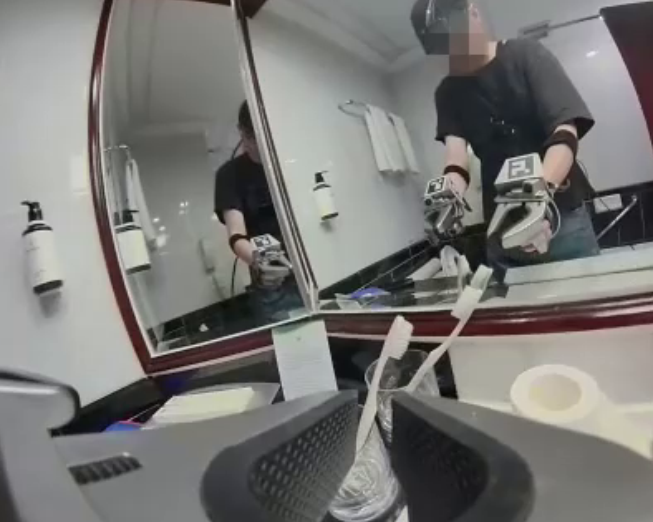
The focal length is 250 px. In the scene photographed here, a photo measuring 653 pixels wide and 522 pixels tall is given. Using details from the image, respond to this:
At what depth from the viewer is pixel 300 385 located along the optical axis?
349 millimetres

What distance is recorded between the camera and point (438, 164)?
58.41 inches

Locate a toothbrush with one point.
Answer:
[386,355]

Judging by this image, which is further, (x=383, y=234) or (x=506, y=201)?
(x=383, y=234)

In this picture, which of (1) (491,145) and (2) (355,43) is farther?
(2) (355,43)

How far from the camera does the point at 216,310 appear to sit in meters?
1.644

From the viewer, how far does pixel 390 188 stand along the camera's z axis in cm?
127.0

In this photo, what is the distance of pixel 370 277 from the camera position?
3.450 feet

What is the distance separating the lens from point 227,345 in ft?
1.458

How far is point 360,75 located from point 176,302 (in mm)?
1755

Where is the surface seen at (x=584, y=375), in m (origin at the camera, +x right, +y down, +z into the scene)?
(0.182, 0.085, 0.111)

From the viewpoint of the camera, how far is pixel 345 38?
3.828 feet

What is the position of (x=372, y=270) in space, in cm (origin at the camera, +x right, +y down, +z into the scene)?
(19.6, 4.4, 106.2)

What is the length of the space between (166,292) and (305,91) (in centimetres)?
135.9

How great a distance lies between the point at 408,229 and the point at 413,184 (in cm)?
35.3

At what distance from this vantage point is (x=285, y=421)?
7.9 centimetres

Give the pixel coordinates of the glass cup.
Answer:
[358, 489]

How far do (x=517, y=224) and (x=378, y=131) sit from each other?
104.3 centimetres

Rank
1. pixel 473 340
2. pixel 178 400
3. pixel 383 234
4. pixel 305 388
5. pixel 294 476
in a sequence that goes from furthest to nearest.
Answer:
pixel 383 234
pixel 178 400
pixel 305 388
pixel 473 340
pixel 294 476
